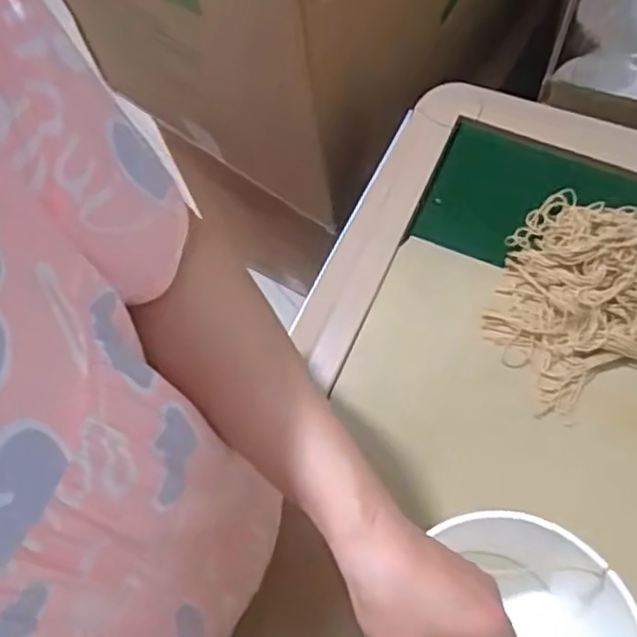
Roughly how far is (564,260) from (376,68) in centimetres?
51.4

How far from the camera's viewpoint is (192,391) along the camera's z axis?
0.372m

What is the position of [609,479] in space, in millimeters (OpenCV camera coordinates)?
(235, 130, 538)

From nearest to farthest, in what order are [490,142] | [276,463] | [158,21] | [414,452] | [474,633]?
[474,633] → [276,463] → [414,452] → [490,142] → [158,21]

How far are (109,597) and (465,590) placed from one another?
0.569 ft

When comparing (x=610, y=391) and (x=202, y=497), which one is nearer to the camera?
(x=202, y=497)

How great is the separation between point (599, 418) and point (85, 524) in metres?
0.427

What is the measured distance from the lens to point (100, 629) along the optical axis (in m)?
0.324

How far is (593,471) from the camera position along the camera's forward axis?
539 millimetres

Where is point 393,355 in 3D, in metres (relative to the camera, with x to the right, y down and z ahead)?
(0.068, 0.034, 0.598)

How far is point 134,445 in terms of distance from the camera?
30.5cm

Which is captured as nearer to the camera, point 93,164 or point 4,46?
point 4,46

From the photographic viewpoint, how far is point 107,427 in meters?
0.290

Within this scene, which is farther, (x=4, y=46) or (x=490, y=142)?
(x=490, y=142)

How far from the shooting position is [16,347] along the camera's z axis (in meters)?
0.251

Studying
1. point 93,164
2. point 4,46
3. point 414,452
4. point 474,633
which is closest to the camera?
point 4,46

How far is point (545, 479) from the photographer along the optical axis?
1.792 feet

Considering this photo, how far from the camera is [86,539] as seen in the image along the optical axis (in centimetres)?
29.8

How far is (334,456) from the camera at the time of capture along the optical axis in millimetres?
354

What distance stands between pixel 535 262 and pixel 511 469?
0.602ft

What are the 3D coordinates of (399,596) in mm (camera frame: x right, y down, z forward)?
(40, 136, 331)

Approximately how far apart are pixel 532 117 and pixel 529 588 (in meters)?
0.439

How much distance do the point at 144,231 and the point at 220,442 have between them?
12.5 cm
